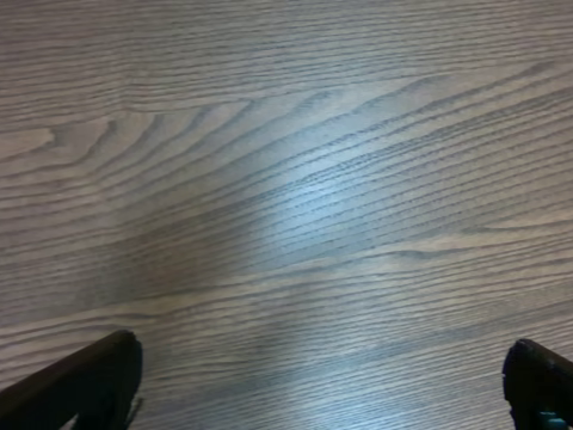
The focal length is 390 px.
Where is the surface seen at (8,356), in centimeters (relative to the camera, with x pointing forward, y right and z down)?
(26.8, -17.9, 9.2)

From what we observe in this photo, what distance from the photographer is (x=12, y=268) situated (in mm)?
269

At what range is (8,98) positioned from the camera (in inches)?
10.61

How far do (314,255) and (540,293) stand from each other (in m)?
0.185

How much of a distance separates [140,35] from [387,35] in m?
0.175

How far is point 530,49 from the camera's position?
0.290 metres

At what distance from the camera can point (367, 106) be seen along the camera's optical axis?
0.925ft

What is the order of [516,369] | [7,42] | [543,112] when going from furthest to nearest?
1. [543,112]
2. [7,42]
3. [516,369]

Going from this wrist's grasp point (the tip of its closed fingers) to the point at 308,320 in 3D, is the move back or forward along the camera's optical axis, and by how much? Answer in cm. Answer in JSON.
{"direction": "forward", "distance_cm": 18.4}

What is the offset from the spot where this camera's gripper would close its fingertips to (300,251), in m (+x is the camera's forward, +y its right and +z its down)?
(0.184, 0.002, -0.008)

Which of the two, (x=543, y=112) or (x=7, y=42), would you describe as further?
(x=543, y=112)

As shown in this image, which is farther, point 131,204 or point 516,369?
point 131,204

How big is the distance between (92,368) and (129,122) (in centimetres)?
22.5

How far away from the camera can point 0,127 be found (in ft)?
0.882

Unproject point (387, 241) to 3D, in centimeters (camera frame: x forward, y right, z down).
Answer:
(28.3, 7.5, 2.0)

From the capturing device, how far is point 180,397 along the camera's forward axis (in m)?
0.274

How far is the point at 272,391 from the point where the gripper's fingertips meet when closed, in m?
0.205

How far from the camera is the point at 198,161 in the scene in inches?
10.85

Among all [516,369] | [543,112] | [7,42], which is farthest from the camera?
[543,112]

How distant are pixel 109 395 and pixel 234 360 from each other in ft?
0.656

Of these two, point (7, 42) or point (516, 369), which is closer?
point (516, 369)

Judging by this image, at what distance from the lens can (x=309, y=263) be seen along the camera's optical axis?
0.916 ft

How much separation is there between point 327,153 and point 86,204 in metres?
0.167

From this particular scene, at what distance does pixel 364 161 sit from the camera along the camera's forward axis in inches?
11.09

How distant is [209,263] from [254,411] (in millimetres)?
110

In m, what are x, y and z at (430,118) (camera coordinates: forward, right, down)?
(0.285, 0.109, -0.073)

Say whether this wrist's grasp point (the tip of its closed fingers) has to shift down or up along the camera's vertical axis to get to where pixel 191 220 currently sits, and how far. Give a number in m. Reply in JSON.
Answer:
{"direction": "up", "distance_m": 0.030}
